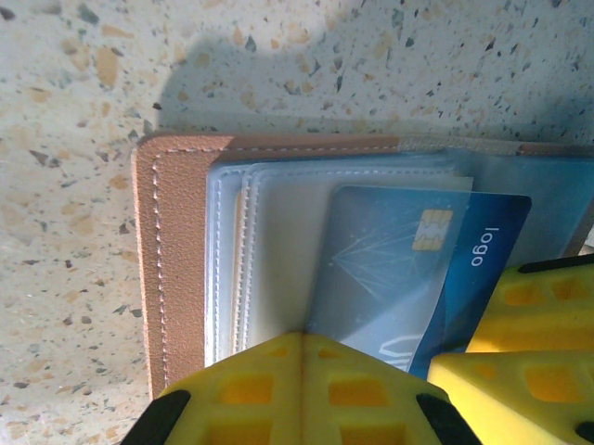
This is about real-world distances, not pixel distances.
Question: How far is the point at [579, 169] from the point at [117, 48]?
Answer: 5 inches

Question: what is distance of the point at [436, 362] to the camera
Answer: 4 inches

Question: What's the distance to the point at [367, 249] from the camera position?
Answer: 3 inches

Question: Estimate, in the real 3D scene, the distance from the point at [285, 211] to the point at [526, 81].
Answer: 3 inches

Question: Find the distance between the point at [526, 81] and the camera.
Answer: 4 inches

